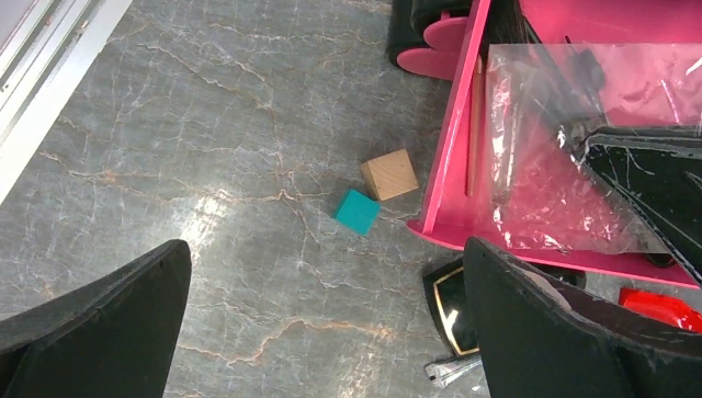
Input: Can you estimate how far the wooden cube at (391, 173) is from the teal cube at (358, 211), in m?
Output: 0.035 m
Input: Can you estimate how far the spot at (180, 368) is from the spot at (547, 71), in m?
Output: 0.304 m
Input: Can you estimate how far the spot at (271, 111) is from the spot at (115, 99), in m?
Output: 0.112 m
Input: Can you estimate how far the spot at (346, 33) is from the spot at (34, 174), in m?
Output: 0.249 m
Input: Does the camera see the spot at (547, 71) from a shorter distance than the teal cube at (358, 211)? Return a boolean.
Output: True
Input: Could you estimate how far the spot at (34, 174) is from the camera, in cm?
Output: 32.0 cm
